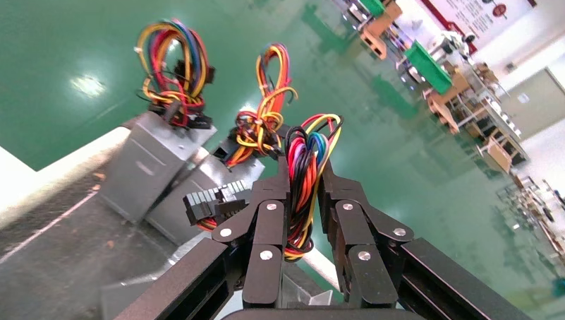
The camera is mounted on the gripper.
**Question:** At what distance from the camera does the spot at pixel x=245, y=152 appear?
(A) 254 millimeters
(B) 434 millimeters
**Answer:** (B)

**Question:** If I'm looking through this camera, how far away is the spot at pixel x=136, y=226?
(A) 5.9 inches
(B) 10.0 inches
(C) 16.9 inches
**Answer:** (C)

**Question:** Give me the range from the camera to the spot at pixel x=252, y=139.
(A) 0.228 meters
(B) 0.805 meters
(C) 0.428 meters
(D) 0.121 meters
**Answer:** (C)

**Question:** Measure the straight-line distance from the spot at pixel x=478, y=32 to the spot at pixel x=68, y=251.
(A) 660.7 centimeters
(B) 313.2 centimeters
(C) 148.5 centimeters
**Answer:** (A)

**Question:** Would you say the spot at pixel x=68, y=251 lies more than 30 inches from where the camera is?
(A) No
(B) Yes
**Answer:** (A)

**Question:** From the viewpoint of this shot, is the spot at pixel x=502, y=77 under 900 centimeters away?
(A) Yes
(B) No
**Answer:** (A)

